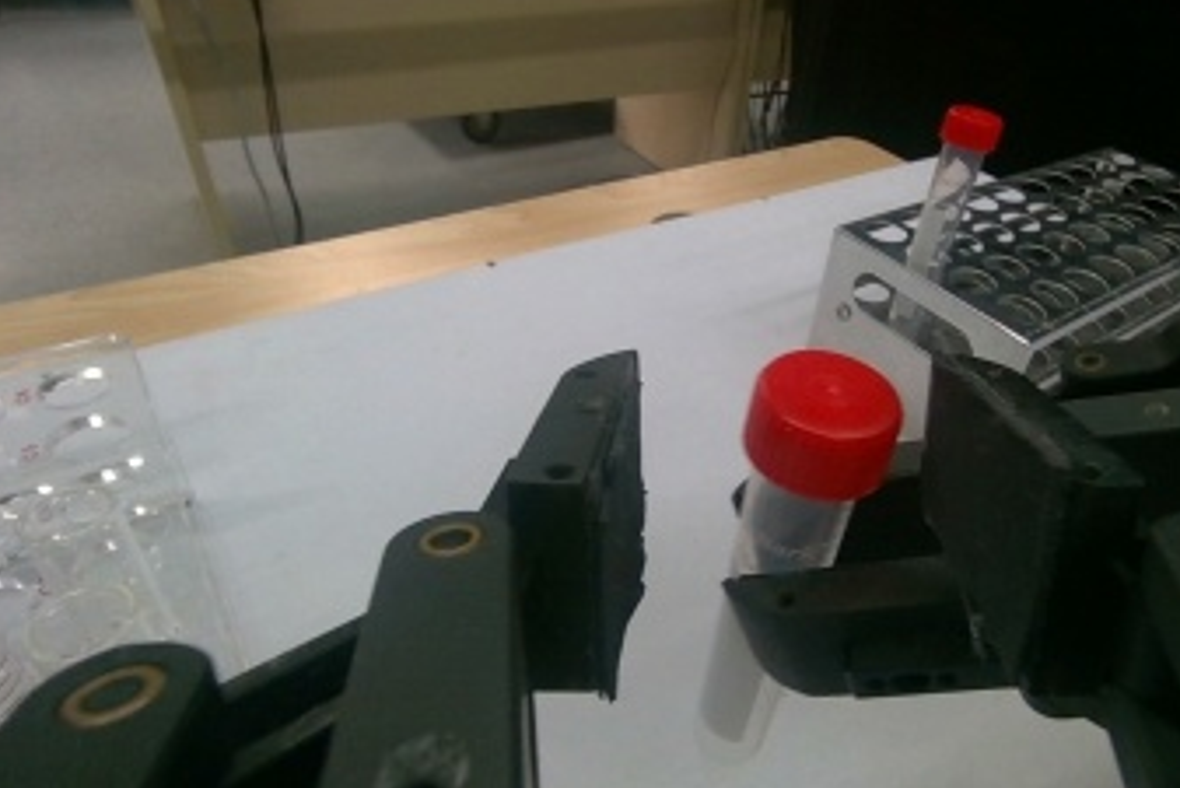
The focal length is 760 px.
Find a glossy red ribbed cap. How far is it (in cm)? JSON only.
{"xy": [824, 425], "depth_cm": 9.8}
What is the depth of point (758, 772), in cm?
21.9
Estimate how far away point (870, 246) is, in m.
0.325
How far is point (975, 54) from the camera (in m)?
1.230
